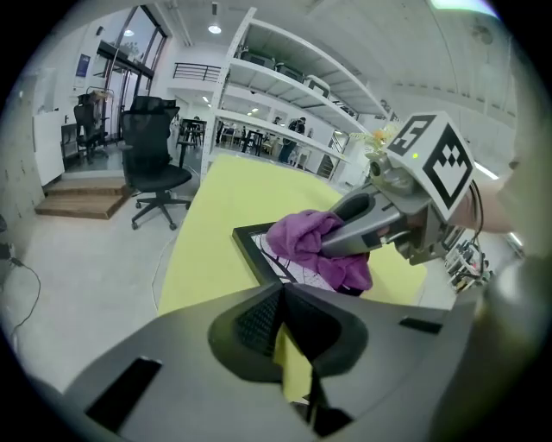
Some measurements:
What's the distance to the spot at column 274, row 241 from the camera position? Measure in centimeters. 15.7 centimeters.
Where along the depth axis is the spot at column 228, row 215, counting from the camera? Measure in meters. 0.214 meters.
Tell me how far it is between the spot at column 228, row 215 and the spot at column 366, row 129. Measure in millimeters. 2600 millimeters.
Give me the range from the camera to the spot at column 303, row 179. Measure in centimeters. 66.9 centimeters.
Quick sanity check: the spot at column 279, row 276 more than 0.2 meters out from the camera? No.
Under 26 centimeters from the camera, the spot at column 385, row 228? Yes.
